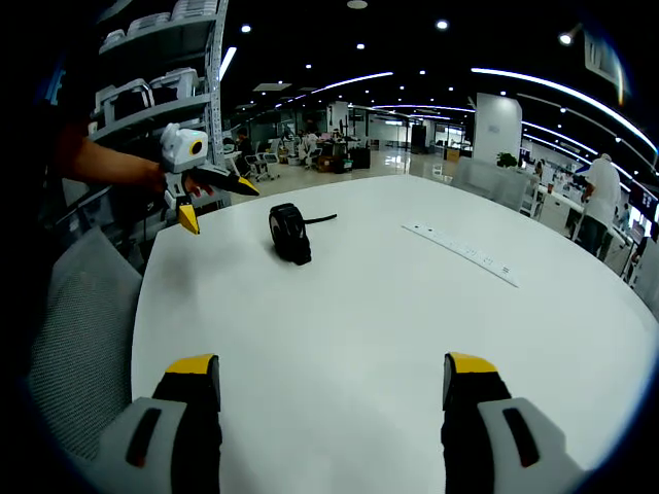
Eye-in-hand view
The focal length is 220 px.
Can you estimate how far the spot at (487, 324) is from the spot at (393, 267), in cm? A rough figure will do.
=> 18cm
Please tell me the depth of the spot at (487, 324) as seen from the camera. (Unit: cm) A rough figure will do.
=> 23cm
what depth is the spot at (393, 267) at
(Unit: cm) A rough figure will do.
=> 35cm
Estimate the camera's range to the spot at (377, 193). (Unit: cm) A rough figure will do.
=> 72cm
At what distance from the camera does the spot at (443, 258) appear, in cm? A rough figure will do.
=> 37cm
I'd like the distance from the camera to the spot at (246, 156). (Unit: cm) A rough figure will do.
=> 421cm
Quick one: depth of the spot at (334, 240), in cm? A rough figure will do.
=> 43cm
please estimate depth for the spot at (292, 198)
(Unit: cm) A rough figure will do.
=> 68cm
